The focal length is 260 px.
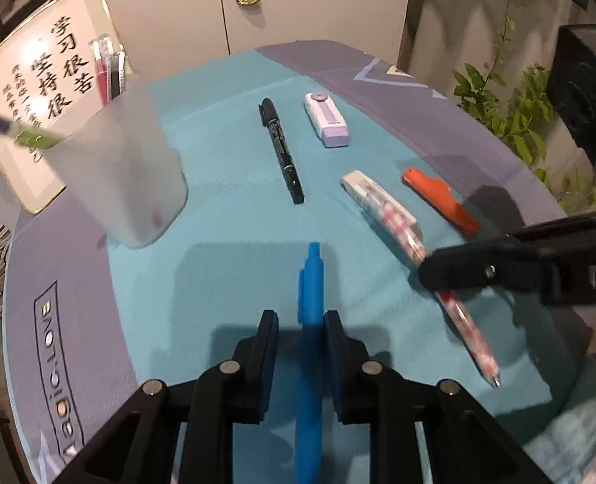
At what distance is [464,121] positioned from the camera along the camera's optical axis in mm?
232

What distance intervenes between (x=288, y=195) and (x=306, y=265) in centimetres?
5.8

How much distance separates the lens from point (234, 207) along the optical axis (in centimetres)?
16.6

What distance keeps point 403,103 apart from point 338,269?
22.0 centimetres

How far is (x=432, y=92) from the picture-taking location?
265 mm

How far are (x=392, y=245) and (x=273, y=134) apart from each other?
0.130 metres

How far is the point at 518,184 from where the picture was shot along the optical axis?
0.179 meters

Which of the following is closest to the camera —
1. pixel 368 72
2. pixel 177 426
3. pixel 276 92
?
pixel 177 426

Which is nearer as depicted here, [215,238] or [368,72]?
[215,238]

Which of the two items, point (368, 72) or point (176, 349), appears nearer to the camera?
point (176, 349)

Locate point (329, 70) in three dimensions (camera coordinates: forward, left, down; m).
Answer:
(0.285, -0.041, -0.230)

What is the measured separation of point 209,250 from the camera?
149 millimetres

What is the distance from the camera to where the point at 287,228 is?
0.156 m

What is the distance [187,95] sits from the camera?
0.263 metres

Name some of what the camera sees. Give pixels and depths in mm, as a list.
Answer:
- desk (448,107): 246 mm
- blue pen (310,358): 108 mm
- teal mat (227,216): 163 mm
- frosted pen cup (126,174): 112 mm

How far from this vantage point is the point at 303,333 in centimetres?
11.5

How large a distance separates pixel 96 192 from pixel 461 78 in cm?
66.9

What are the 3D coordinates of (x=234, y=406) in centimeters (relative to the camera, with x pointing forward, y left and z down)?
(6.3, 1.9, 4.9)
